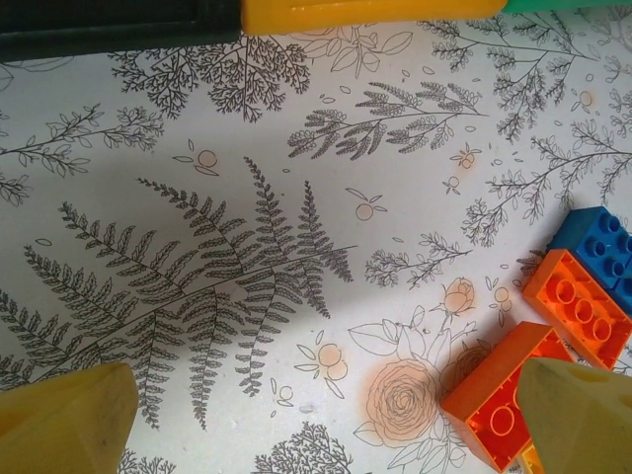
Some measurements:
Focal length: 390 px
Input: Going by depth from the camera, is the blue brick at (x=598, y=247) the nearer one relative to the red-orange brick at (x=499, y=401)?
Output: no
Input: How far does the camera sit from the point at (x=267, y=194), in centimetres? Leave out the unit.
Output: 16.7
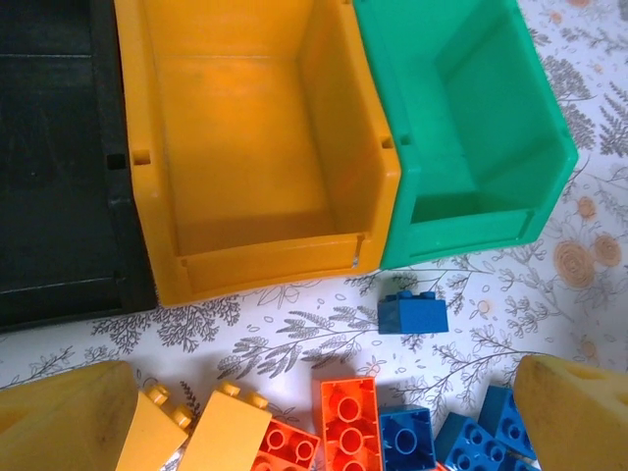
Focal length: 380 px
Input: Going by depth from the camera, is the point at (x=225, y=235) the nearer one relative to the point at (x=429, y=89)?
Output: yes
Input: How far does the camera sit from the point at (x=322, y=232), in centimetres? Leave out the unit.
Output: 24.9
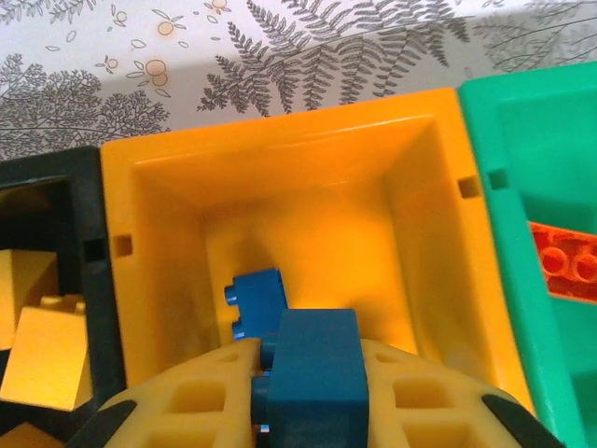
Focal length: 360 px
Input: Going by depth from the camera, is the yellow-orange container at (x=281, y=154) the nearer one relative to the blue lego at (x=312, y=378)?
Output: no
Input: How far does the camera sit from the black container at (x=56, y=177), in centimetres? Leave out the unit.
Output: 11.6
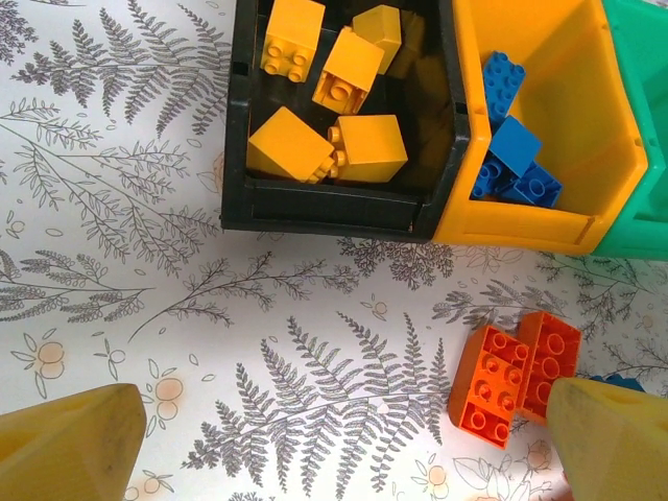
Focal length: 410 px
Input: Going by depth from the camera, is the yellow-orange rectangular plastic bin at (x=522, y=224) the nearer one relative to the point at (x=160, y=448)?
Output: no
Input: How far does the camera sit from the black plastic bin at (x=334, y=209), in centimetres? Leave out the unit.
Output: 21.8
